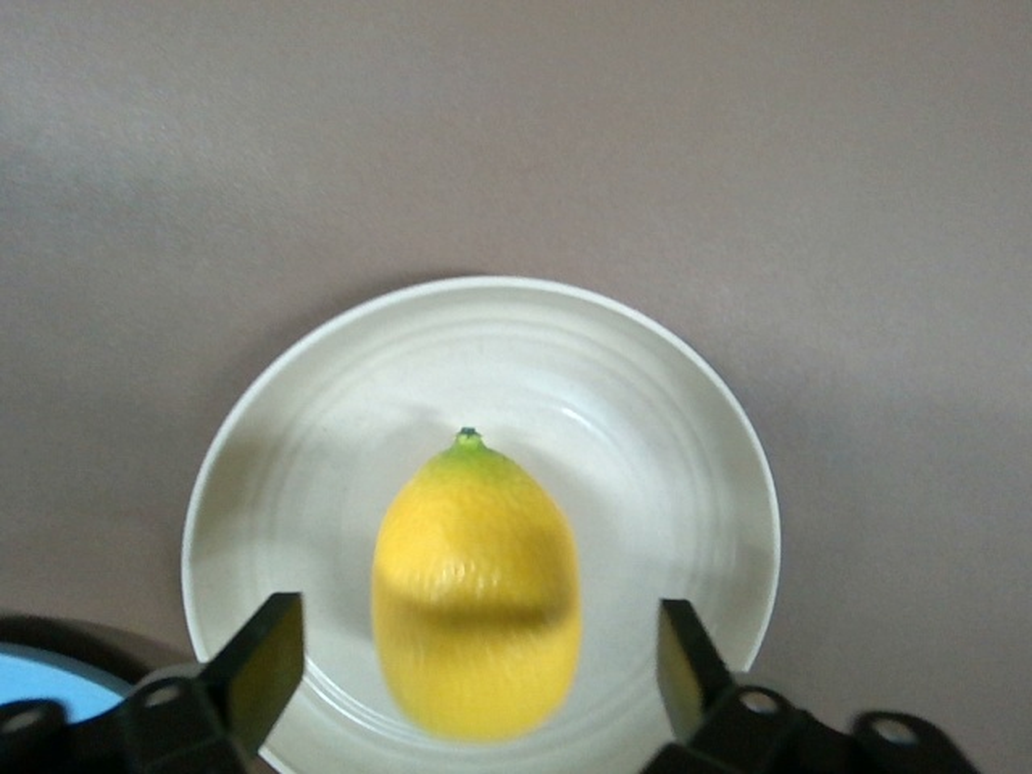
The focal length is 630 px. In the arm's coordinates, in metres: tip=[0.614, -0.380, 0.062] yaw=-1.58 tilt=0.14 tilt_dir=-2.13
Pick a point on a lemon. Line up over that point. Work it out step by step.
Lemon: pixel (476, 589)
Where the gripper would land: (481, 630)
Offset right in the picture ~ -0.001 m
Offset up in the picture ~ 0.012 m
Picture right, in the arm's axes = (cos(yaw), sin(yaw)) = (cos(-1.58), sin(-1.58)) = (-0.009, -1.000)
Picture up, in the arm's axes = (-sin(yaw), cos(yaw)) = (1.000, -0.009)
Move = offset right * picture right + offset up * picture up = -0.001 * (-0.009, -1.000) + 0.012 * (1.000, -0.009) = (0.012, 0.001) m
Target = tip + move = (0.614, -0.380) + (0.012, 0.001) = (0.626, -0.379) m
Distance to move = sqrt(0.012**2 + 0.001**2) = 0.012 m
Lined up before moving (within 0.02 m)? 0.012 < 0.02, so yes
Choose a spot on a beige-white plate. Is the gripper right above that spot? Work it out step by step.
Beige-white plate: pixel (645, 420)
Where the gripper would land: (481, 630)
Offset right in the picture ~ 0.061 m
Offset up in the picture ~ 0.043 m
Picture right, in the arm's axes = (cos(yaw), sin(yaw)) = (cos(-1.58), sin(-1.58)) = (-0.009, -1.000)
Picture up, in the arm's axes = (-sin(yaw), cos(yaw)) = (1.000, -0.009)
Move = offset right * picture right + offset up * picture up = 0.061 * (-0.009, -1.000) + 0.043 * (1.000, -0.009) = (0.042, -0.061) m
Target = tip + move = (0.614, -0.380) + (0.042, -0.061) = (0.656, -0.441) m
Distance to move = sqrt(0.042**2 + (-0.061)**2) = 0.074 m
Lined up (within 0.02 m)? 0.074 >= 0.02, so no
